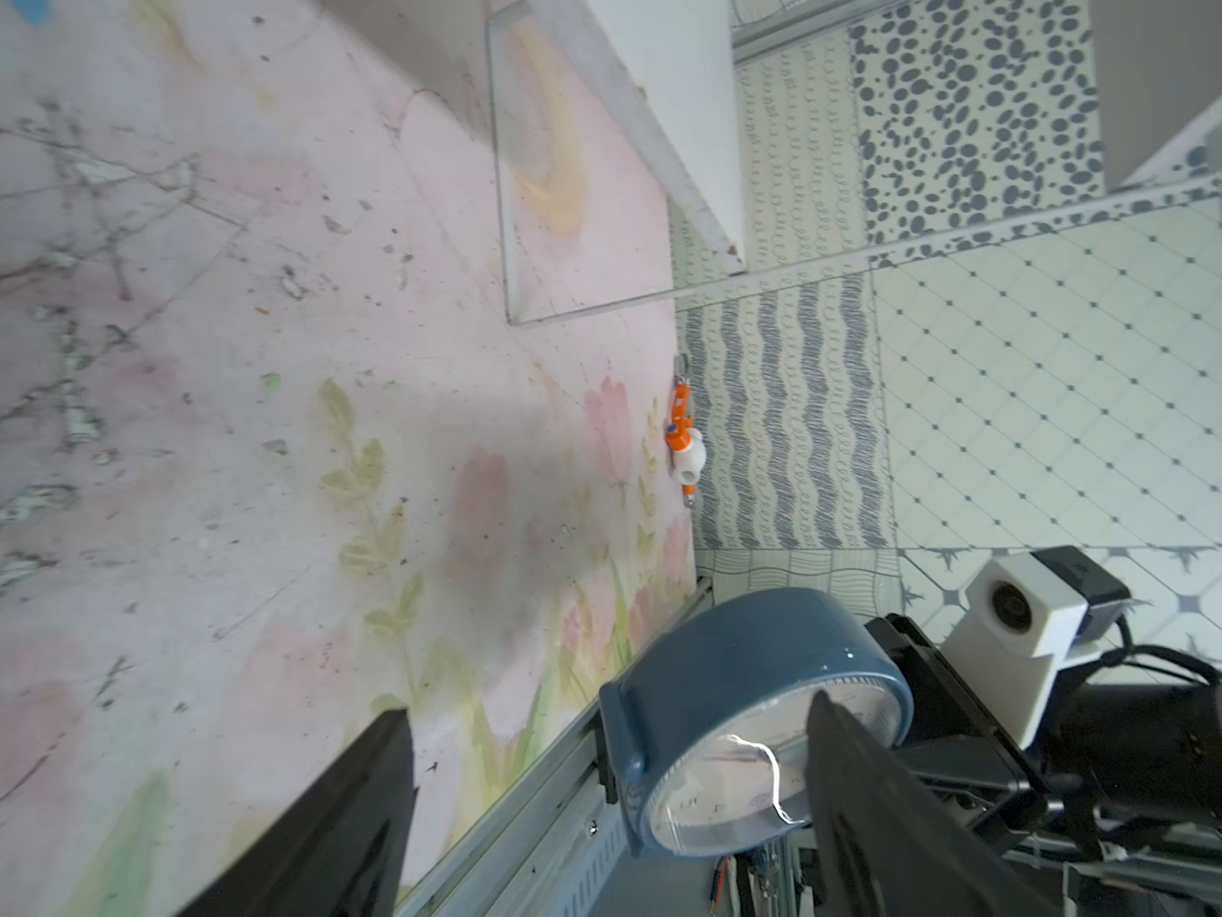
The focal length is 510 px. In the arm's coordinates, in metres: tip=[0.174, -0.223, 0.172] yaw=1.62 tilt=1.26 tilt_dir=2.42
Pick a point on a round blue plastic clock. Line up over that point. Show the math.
Round blue plastic clock: at (707, 704)
Where the gripper would land: (146, 684)
Gap right in the image ≈ 0.094 m
Gap up in the image ≈ -0.010 m
Image right, in the arm's axes = (cos(yaw), sin(yaw)) = (cos(1.62), sin(1.62)) = (-0.049, 0.999)
Image up, in the arm's axes = (-sin(yaw), cos(yaw)) = (-0.999, -0.049)
Move = gap right × image right + gap up × image up = 0.094 × (-0.049, 0.999) + (-0.010) × (-0.999, -0.049) = (0.005, 0.094) m
Goal = tip + move = (0.174, -0.223) + (0.005, 0.094) = (0.179, -0.129) m
Distance to move = √(0.005² + 0.094²) = 0.094 m
Lined up to begin with (within 0.02 m)? 0.094 ≥ 0.02, so no
